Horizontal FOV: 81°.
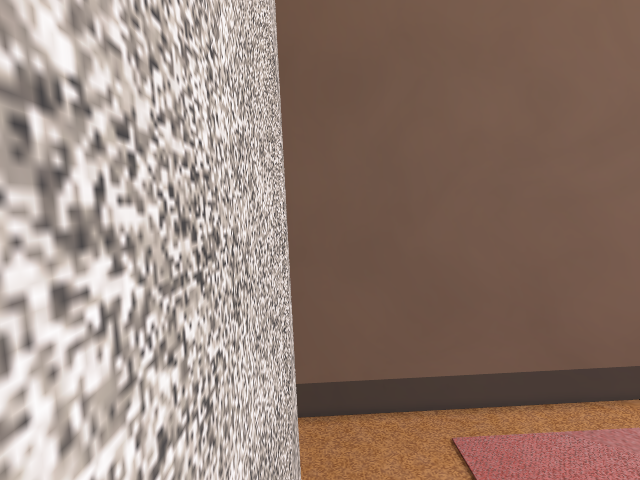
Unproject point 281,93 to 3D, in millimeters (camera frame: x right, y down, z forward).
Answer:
(-119, -452, 1168)

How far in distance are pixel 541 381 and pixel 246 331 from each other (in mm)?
1300

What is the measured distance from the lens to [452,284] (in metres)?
1.23

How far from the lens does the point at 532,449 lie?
1.03m

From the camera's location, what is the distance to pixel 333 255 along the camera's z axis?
3.982 ft

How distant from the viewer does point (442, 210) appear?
120.7 cm

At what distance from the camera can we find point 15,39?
0.263 ft

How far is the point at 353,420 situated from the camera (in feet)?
4.03

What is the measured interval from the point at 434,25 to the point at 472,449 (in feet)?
4.08

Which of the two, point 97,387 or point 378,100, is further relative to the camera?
point 378,100

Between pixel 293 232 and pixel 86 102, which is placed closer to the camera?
pixel 86 102

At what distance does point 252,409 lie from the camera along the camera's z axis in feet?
1.07

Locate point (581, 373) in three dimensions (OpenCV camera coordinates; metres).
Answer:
(0.872, 0.445, 1.261)

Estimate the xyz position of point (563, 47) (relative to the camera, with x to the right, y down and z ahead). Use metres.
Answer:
(0.753, -0.595, 1.169)

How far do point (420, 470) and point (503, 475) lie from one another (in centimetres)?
20.1

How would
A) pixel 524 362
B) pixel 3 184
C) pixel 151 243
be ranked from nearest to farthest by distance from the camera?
1. pixel 3 184
2. pixel 151 243
3. pixel 524 362

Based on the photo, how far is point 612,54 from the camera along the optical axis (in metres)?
1.17

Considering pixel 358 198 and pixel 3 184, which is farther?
pixel 358 198

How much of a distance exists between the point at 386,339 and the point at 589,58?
3.561ft

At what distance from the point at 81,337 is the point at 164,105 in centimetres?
10.4

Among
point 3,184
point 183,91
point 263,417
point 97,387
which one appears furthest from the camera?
point 263,417

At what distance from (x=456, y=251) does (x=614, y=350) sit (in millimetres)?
633

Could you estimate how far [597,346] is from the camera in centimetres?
125.4
